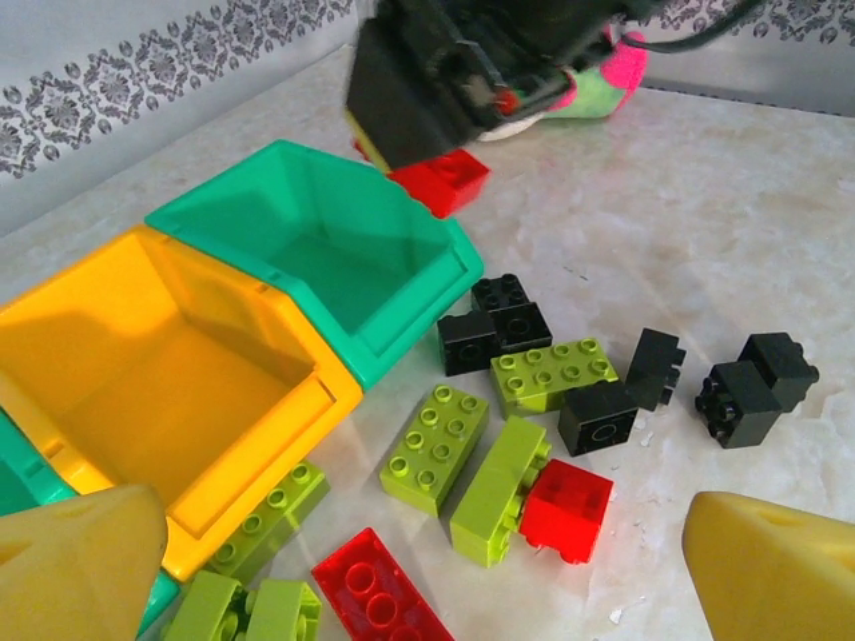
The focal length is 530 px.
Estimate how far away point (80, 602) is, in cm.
7.3
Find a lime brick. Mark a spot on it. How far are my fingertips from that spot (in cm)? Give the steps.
Where the fingertips would meet: pixel (423, 516), depth ~ 9.4 cm
Lime brick: pixel (420, 473), depth ~ 25.4 cm
Ahead = object depth - fingertip depth = 25.4 - 9.4 = 16.0 cm
Right of the fingertips ~ 0.0 cm
Down from the fingertips ~ 3.8 cm
Straight-line distance = sqrt(ahead**2 + right**2 + down**2) = sqrt(16.0**2 + 0.0**2 + 3.8**2) = 16.4 cm
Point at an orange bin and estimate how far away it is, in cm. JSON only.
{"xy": [158, 367], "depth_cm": 34.6}
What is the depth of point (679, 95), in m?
0.55
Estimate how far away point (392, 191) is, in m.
0.34
